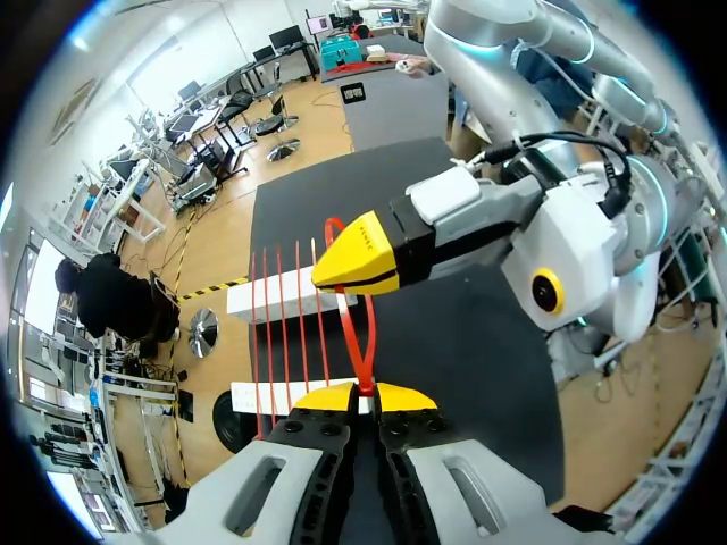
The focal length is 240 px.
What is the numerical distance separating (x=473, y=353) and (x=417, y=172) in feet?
1.749

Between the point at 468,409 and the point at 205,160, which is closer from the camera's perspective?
the point at 468,409

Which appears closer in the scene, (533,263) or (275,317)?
(533,263)

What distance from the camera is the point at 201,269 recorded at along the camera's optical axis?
172.0 cm

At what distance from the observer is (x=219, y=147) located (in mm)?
2141

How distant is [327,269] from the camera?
0.126 metres

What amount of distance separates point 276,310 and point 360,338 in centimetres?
19.0

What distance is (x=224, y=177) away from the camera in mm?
2141

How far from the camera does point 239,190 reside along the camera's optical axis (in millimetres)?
2037

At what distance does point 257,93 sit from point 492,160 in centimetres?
291.3

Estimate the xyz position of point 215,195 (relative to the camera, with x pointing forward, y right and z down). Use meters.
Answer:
(2.100, -1.662, -0.920)

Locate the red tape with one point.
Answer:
[356,351]

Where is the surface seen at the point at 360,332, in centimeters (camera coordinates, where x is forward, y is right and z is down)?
(51.2, -1.8, 11.1)

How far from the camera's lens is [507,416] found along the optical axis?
1.268ft

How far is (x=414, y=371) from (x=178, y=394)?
193.3 cm

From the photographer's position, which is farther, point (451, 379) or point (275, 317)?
point (275, 317)

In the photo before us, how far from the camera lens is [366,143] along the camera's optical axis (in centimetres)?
170.6

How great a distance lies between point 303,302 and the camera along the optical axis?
46.3 cm
